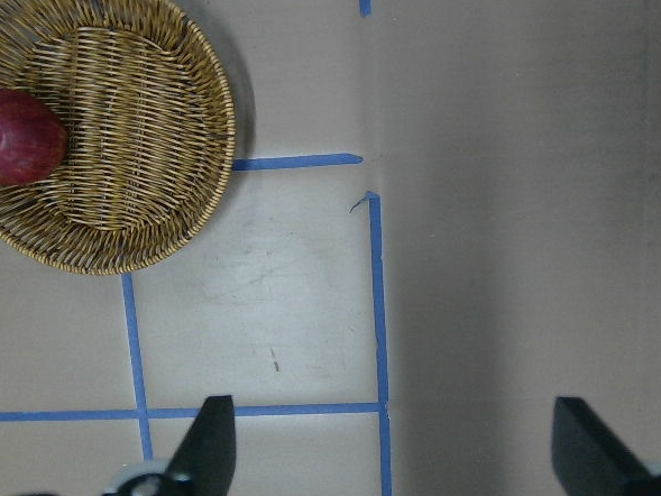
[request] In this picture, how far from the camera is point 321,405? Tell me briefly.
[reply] Seen from the camera, point 321,405 lies at a depth of 499 mm.
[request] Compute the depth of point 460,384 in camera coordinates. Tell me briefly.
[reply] Point 460,384 lies at roughly 487 mm from the camera.
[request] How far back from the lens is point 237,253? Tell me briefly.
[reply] Point 237,253 appears at a camera distance of 480 mm.
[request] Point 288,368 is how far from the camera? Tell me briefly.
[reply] The distance between the lens and point 288,368 is 495 mm.
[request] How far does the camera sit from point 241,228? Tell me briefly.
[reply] Measured from the camera, point 241,228 is 476 mm away.
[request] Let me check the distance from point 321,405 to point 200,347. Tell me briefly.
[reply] In the real scene, point 321,405 and point 200,347 are separated by 128 mm, point to point.
